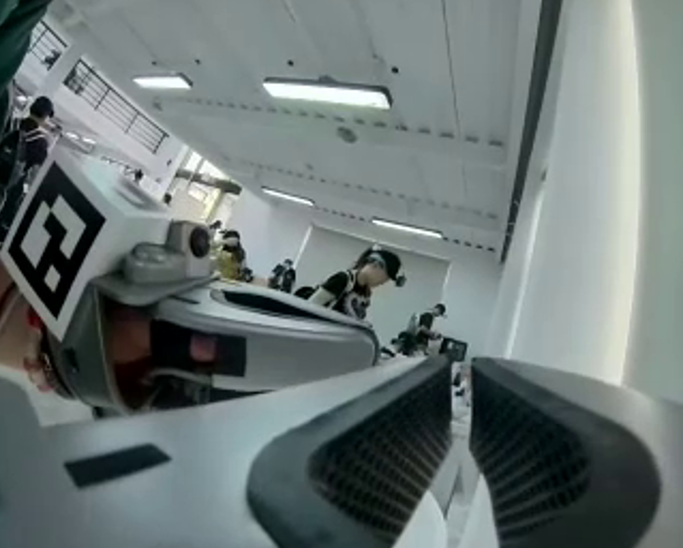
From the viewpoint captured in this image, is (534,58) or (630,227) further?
(534,58)

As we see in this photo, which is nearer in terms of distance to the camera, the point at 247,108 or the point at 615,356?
the point at 615,356

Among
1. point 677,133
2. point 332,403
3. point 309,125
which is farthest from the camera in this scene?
point 309,125

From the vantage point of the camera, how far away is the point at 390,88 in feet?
7.431

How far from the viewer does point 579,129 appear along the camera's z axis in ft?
1.620

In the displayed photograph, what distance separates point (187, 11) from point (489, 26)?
246.5 centimetres

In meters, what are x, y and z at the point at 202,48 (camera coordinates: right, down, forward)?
(-1.448, -1.956, 2.655)

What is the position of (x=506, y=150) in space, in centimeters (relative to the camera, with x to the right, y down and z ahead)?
(134.1, -100.9, 232.2)

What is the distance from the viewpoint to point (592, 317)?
0.439 m

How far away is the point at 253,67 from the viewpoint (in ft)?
8.769

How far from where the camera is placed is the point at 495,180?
2889 mm

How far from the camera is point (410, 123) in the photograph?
2.614 meters

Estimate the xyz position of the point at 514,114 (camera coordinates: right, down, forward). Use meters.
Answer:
(1.094, -1.033, 1.729)

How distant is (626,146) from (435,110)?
2.155 m

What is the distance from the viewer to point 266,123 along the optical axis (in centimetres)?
347.7

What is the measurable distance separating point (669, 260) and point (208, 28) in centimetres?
331.8

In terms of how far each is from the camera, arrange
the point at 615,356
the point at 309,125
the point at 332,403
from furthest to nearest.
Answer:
the point at 309,125, the point at 615,356, the point at 332,403

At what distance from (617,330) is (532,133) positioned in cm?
205.5

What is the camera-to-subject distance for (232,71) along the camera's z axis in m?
2.870

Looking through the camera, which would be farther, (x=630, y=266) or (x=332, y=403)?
(x=630, y=266)

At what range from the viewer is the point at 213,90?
3415mm

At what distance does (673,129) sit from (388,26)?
1949 millimetres

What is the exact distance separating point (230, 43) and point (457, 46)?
78.18 inches
